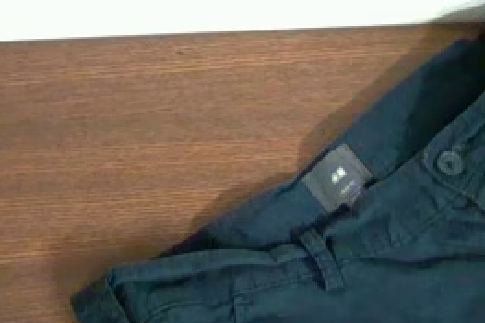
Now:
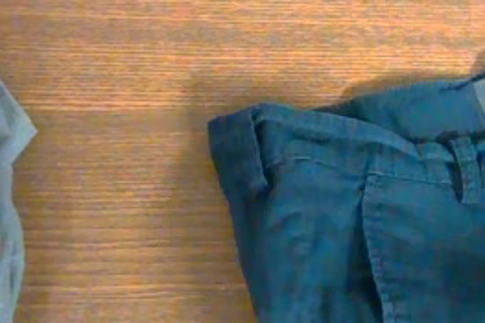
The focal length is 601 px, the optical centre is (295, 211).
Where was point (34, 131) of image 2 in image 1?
out of view
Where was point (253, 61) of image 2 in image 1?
[158, 201]
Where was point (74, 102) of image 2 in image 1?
out of view
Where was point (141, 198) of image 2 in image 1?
out of view
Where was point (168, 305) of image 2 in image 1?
out of view
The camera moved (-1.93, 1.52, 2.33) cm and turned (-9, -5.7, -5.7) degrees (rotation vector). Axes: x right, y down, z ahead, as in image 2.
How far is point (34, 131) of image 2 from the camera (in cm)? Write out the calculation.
Same point in image 1: out of view, so can't triangulate
Estimated depth ≈ 31.6 cm
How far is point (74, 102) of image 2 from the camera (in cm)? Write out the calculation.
Same point in image 1: out of view, so can't triangulate
Estimated depth ≈ 33.1 cm
